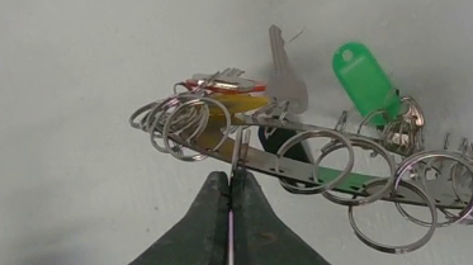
How long is the green-tagged key at its longest point?
(A) 4.8 cm (B) 23.6 cm (C) 8.2 cm (D) 13.9 cm
A

What would you say the width of the green-tagged key is?
(A) 2.2 cm (B) 4.3 cm (C) 8.3 cm (D) 1.1 cm
A

Checking: how far is the green-tagged key from my camera right now?
(A) 28.5 cm (B) 49.2 cm
A

